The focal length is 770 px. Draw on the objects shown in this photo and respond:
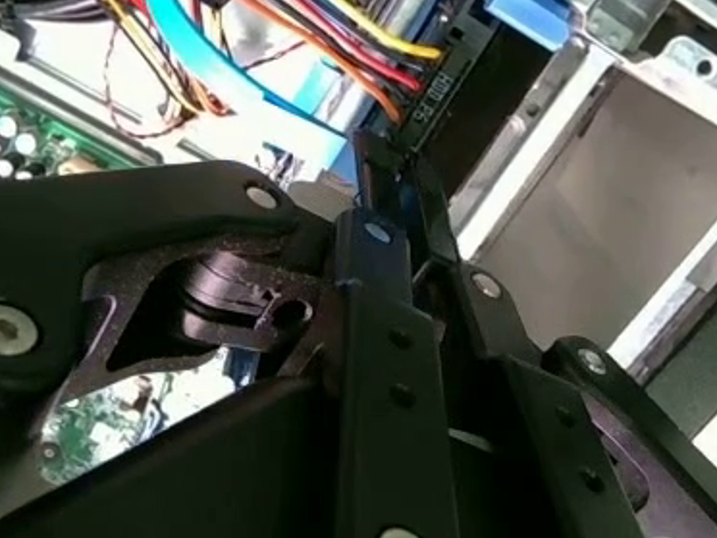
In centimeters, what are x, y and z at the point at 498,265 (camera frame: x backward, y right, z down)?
(-32.0, 5.8, -0.2)

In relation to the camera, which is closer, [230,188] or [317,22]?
[230,188]

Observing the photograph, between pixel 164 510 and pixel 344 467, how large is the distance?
0.017m

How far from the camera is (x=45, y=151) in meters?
0.302

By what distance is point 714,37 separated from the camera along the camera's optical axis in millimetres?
151

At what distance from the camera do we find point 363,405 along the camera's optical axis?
0.082 m

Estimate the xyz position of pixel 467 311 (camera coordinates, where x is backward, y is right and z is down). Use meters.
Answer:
(-0.119, 0.017, 0.006)

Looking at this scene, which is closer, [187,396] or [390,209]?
[390,209]

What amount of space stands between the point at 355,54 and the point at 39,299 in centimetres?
9.7

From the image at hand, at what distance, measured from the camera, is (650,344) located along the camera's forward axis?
16.9cm

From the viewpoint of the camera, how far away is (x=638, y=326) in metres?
0.169

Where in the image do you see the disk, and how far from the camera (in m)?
(465, 93), 0.159 m

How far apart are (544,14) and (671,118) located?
0.108 meters

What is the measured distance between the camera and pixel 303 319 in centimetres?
11.9

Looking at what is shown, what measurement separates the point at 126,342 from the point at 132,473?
0.040 metres

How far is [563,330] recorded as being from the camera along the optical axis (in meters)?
0.243

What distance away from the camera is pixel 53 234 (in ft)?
0.278

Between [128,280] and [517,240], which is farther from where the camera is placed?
[517,240]
